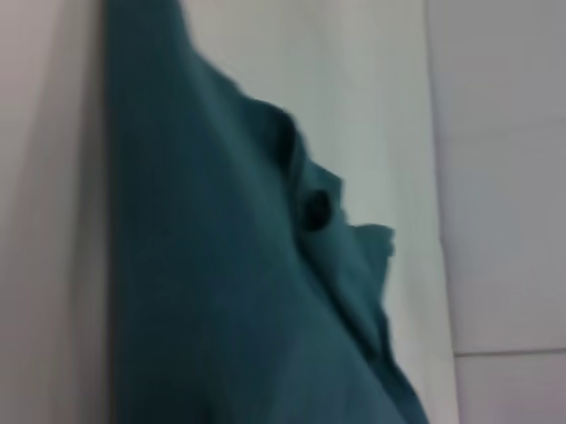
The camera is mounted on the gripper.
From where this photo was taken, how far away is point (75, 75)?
From the lens, point (75, 75) is about 20.2 centimeters away.
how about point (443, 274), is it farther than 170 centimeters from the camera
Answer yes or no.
No.
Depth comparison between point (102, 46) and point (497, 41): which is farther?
Comparing point (102, 46) with point (497, 41), the object at greater depth is point (497, 41).
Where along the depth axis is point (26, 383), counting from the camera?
Point (26, 383) sits 16.1 centimeters from the camera.
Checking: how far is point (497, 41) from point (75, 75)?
Point (497, 41) and point (75, 75) are 97.4 centimeters apart.
